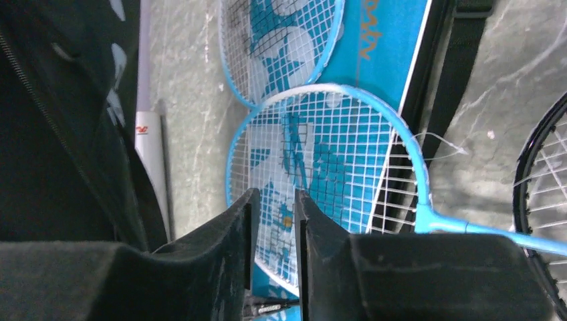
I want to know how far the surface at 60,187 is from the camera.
8.8 in
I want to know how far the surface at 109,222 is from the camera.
9.6 in
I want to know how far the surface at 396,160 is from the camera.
8.9 in
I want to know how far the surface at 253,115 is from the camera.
13.7 in
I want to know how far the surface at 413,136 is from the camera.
8.7 in
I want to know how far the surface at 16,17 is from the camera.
7.2 in
